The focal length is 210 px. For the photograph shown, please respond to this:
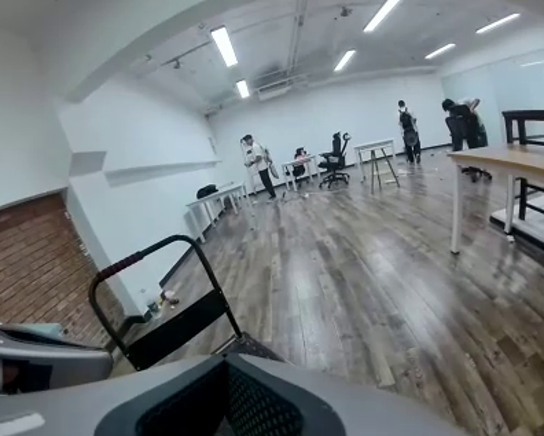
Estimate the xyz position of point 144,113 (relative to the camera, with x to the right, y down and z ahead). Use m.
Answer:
(-1.888, -1.734, 2.765)

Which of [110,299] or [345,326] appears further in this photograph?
[110,299]

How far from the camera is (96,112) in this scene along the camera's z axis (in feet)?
5.666

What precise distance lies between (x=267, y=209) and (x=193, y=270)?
228.7 cm

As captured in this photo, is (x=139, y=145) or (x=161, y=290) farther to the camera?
(x=139, y=145)

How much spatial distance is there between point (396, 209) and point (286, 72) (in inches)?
198.27

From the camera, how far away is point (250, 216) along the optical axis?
4.169m

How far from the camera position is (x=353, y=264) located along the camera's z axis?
166.7 centimetres

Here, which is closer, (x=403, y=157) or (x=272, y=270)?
(x=272, y=270)

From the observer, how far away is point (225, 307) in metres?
0.867

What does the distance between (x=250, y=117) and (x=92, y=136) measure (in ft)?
17.346

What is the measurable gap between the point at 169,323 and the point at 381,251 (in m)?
1.738

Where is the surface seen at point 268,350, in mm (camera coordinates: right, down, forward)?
(6, 607, 847)

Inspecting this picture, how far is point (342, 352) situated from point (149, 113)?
3887mm

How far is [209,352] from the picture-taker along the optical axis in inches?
42.17

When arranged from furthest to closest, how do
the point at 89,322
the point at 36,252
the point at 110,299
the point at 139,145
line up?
the point at 139,145
the point at 110,299
the point at 89,322
the point at 36,252

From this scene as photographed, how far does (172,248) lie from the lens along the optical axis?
2.617 metres

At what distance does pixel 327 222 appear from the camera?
2.767m

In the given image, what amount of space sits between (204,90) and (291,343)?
5650mm

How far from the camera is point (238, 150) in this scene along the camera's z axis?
6.254m

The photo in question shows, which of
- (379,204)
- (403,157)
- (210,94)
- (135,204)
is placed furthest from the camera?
(403,157)

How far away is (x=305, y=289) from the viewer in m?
1.516

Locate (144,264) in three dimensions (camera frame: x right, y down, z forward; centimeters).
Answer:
(-121.9, 42.8, 171.1)
